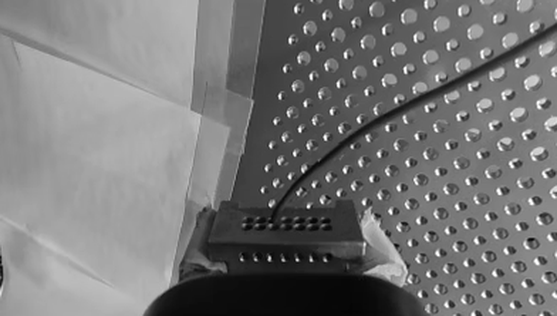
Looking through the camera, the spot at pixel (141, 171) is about 39.3 centimeters away.
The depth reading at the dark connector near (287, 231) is 11.8 centimeters.
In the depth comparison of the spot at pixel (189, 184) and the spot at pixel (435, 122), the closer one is the spot at pixel (435, 122).
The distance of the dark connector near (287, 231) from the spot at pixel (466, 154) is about 20.3 centimeters.
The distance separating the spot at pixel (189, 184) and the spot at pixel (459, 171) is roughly 21.6 centimeters.
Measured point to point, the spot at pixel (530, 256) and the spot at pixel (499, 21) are 15.6 centimeters apart.
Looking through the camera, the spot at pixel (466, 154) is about 28.0 centimeters away.
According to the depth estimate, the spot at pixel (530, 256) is 28.8 centimeters from the camera.
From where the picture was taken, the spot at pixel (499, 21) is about 25.1 centimeters away.
